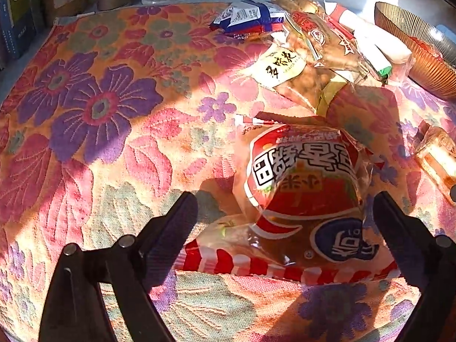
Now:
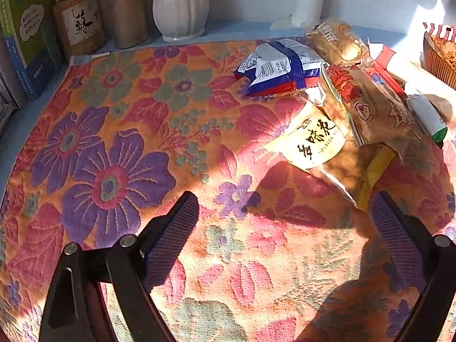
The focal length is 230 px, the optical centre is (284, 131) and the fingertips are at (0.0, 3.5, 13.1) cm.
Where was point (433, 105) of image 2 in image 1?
[379, 48]
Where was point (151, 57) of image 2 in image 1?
[135, 14]
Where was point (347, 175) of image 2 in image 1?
[307, 90]
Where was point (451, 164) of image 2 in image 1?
[399, 102]
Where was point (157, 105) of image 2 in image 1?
[143, 47]
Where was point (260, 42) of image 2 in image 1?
[232, 3]
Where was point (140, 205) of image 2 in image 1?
[131, 116]
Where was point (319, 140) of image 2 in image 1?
[283, 64]
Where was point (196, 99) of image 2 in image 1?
[177, 42]
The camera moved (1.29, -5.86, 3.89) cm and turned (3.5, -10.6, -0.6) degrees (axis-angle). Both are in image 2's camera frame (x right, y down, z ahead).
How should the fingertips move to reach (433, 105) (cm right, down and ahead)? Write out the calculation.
Same point in image 1: (379, 48)
Lens distortion: too large to triangulate
Depth ~ 18.8 cm
Right of the camera ~ 14.4 cm
Down from the camera ~ -2.5 cm
From the fingertips = (right, down, depth) - fingertips = (14.4, -2.5, 18.8) - (0.0, 3.5, 13.1) = (14.4, -6.0, 5.7) cm
Between the fingers? no
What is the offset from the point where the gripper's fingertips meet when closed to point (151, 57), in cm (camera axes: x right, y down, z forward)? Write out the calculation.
Same point in image 1: (135, 14)
Lens distortion: too large to triangulate
Depth ~ 26.8 cm
Right of the camera ~ -18.4 cm
Down from the camera ~ -10.2 cm
From the fingertips = (right, down, depth) - fingertips = (-18.4, -10.2, 26.8) - (0.0, 3.5, 13.1) = (-18.4, -13.7, 13.7) cm
Between the fingers? no
